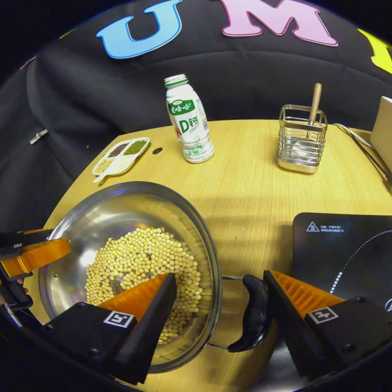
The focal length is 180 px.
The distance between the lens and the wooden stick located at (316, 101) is 22.2 cm.
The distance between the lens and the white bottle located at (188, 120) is 28.4 cm.
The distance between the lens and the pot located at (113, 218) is 25.3 cm.
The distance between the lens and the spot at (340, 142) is 29.2 cm.
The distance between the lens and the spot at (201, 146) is 33.0 cm.
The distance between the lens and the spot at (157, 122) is 61.3 cm.
